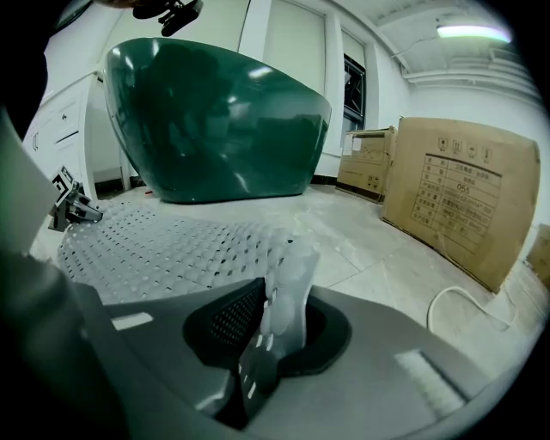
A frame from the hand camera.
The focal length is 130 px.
For my depth test, please say which of the surface at <360, 253> and the surface at <161, 190> is the farther object. Answer: the surface at <161, 190>
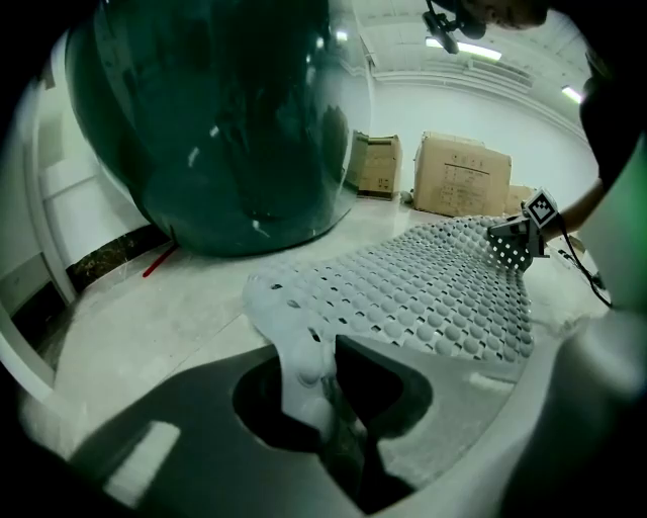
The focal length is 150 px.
For my depth test, please say which of the surface at <336, 151> and the surface at <387, 128> is the farther object. Answer: the surface at <387, 128>
